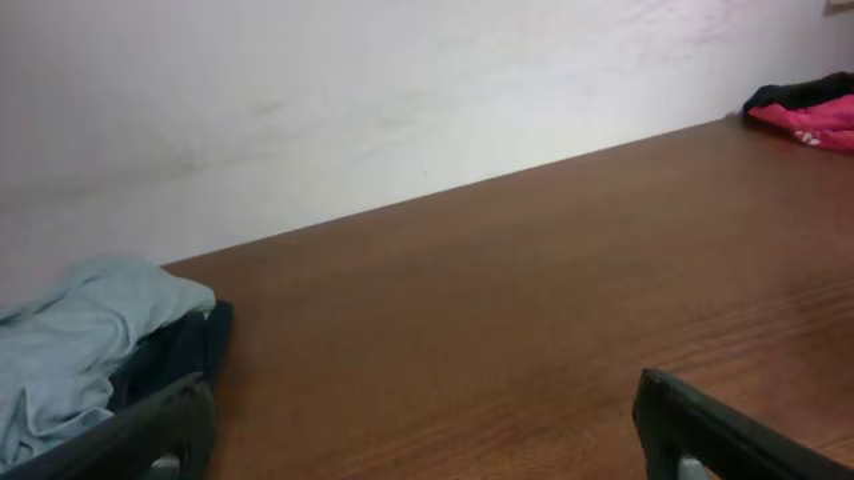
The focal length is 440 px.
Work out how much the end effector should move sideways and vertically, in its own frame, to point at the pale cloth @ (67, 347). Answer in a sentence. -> It's 25.4 cm left and 12.8 cm down in the gripper's frame.
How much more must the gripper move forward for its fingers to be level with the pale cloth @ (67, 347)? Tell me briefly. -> 16.6 cm ahead.
